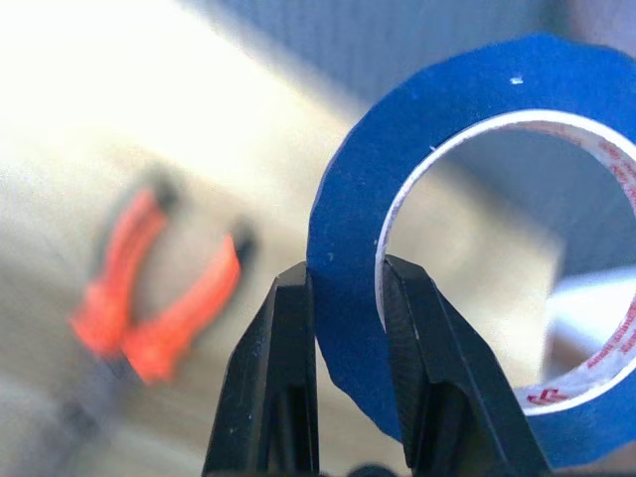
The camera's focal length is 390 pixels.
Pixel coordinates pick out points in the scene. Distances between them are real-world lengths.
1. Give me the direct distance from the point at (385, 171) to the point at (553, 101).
Best guess: 48 millimetres.
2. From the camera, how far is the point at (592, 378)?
Approximately 109 millimetres.
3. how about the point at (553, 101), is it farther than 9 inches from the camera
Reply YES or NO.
NO
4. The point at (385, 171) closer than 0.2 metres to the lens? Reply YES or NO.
YES
